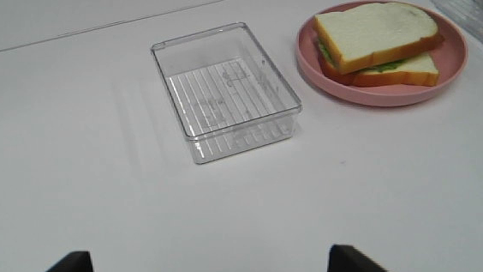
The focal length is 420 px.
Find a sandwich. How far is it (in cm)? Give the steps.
Pixel: (373, 44)
Edges: (318, 45), (439, 43)
Apparent span = sqrt((439 - 318)^2 + (45 - 43)^2) = 121 px
Physical span: about 15.1 cm
Depth = focal length * physical span / apparent span = 420 * 15.1 / 121 = 52.4 cm
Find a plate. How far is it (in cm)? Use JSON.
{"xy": [450, 56], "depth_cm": 54.3}
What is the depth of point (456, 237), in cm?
39.4
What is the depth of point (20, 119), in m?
0.55
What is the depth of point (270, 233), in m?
0.41
